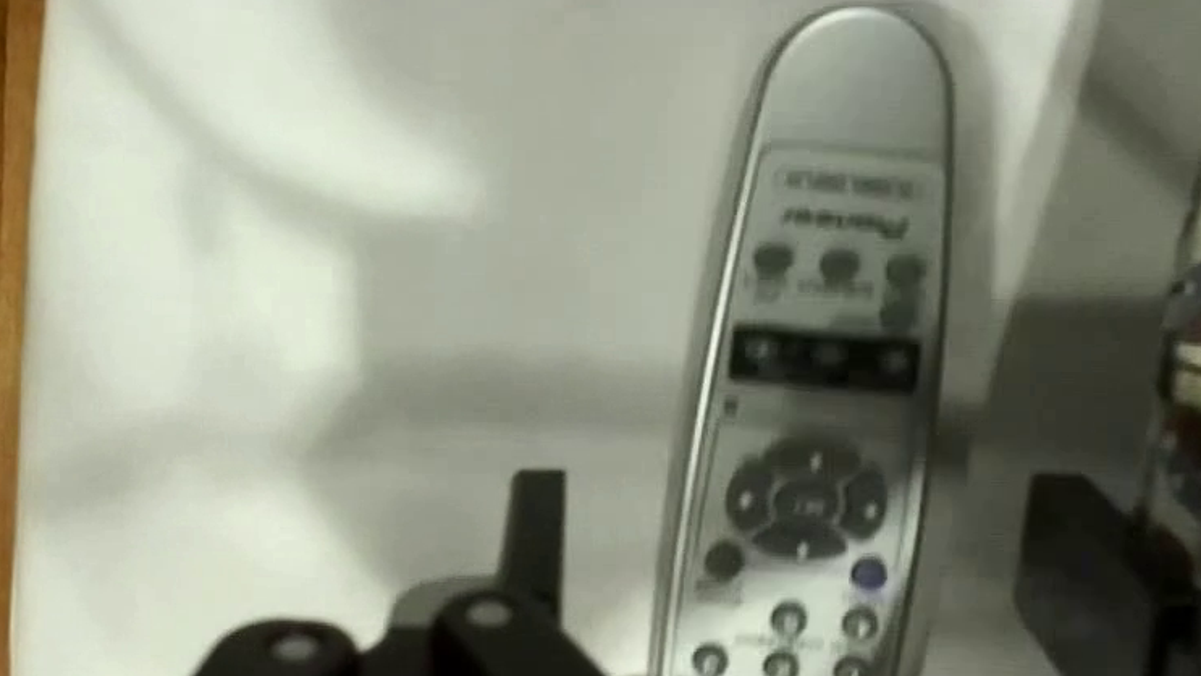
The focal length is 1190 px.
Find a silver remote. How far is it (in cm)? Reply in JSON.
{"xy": [823, 411], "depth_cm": 22.8}
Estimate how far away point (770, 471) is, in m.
0.231
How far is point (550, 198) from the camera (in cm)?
23.3
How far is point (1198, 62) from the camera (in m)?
0.214
